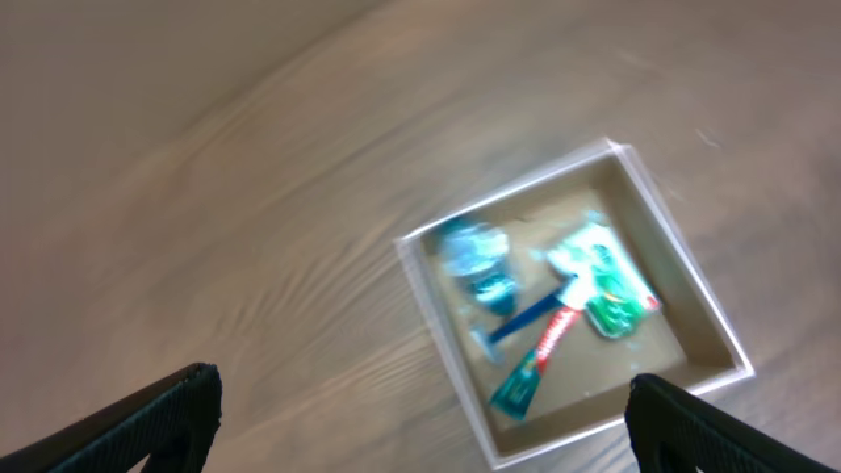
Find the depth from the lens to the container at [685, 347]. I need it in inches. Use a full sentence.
From where the picture was taken, the container is about 14.4 in away.
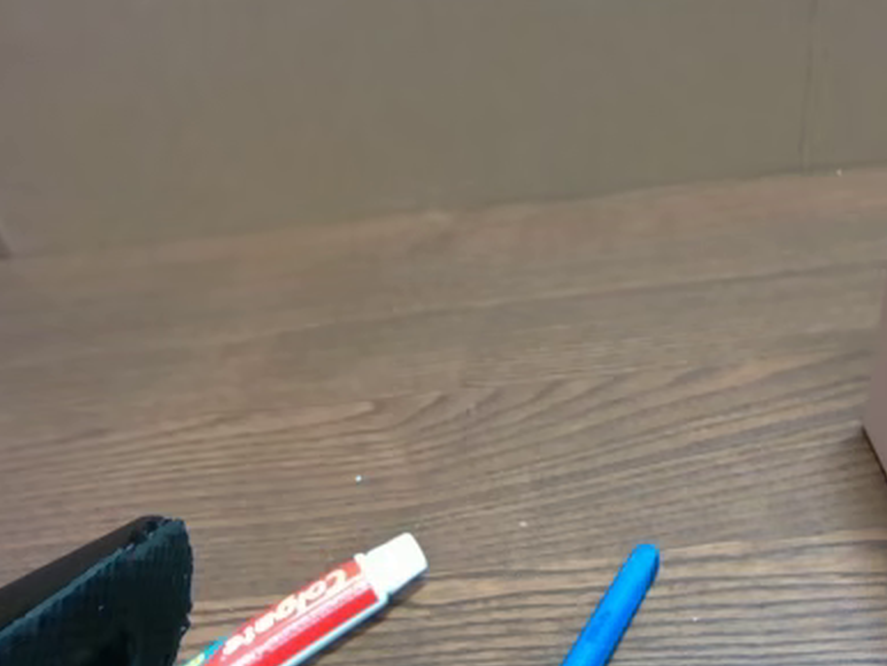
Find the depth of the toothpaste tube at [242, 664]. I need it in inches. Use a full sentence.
From where the picture was taken, the toothpaste tube is about 10.2 in away.
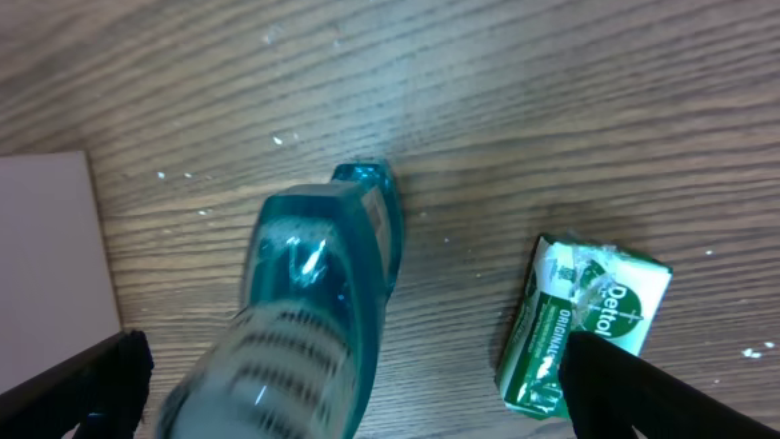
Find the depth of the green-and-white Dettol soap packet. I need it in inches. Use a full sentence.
From where the picture was taken, the green-and-white Dettol soap packet is about 7.8 in away.
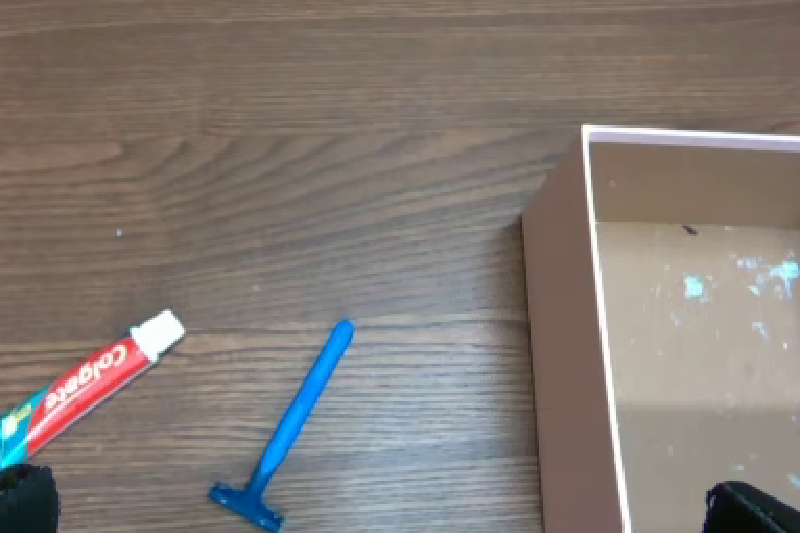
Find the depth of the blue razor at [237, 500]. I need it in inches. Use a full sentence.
From where the picture was taken, the blue razor is about 13.4 in away.
